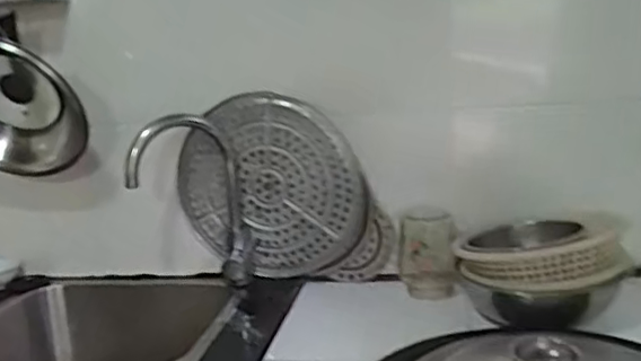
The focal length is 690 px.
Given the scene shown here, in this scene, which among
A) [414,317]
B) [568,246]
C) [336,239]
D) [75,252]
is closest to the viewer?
[568,246]

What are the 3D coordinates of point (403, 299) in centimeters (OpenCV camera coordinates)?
(14.1, 20.3, 117.1)

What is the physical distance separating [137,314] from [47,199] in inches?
11.55

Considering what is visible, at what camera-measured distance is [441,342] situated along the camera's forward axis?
96.8 cm

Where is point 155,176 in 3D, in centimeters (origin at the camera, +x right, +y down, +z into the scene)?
(-31.2, -0.7, 129.3)

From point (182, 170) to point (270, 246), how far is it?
0.709 ft

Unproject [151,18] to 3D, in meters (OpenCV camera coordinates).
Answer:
(-0.305, -0.293, 1.242)

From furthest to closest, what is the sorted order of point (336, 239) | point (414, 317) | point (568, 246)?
point (336, 239), point (414, 317), point (568, 246)

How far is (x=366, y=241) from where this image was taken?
1.230m

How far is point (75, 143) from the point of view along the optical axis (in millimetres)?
1183

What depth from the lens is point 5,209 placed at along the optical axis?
1385mm

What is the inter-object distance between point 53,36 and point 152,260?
1.520 ft

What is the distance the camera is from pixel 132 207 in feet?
4.389

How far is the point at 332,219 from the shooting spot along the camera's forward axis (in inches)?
48.31

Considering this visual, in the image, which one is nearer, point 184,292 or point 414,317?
point 414,317

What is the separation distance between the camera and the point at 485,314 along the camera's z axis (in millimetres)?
1040

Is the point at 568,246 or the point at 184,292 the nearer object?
the point at 568,246

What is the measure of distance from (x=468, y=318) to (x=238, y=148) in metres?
0.484

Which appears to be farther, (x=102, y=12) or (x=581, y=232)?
(x=102, y=12)

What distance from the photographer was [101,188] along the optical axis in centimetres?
134.8

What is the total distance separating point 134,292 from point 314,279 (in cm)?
38.3

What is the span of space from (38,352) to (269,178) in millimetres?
547

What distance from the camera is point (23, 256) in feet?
4.563
